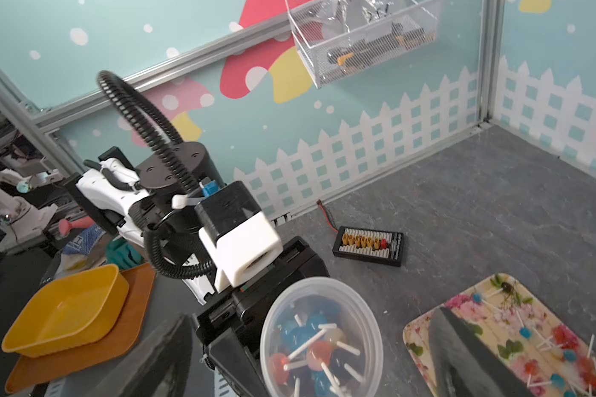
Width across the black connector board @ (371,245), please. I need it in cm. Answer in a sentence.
For the black connector board @ (371,245), the width is 6.8 cm.
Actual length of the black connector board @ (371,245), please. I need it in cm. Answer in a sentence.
The length of the black connector board @ (371,245) is about 14.3 cm.
